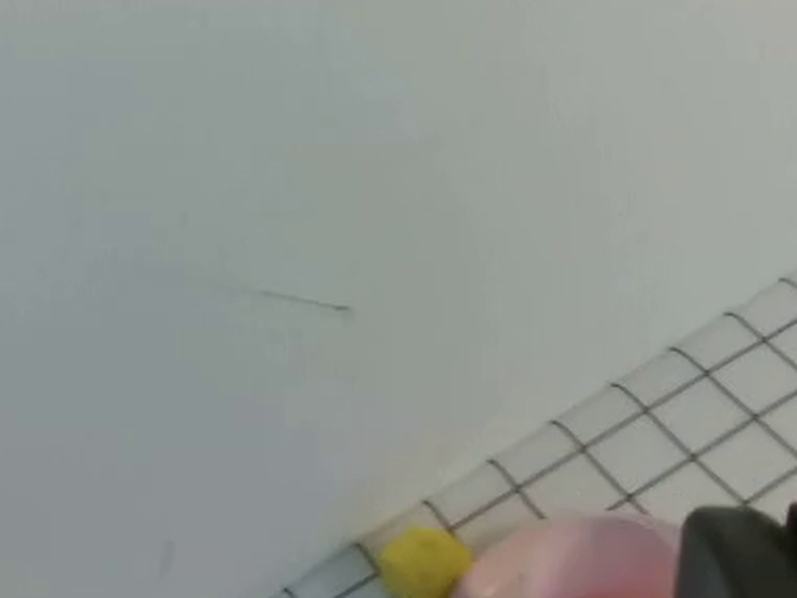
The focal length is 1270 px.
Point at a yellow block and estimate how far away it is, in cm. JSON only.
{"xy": [421, 563], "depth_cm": 67.7}
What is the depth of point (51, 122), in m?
0.41
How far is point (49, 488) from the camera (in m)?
0.51
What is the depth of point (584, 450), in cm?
73.3
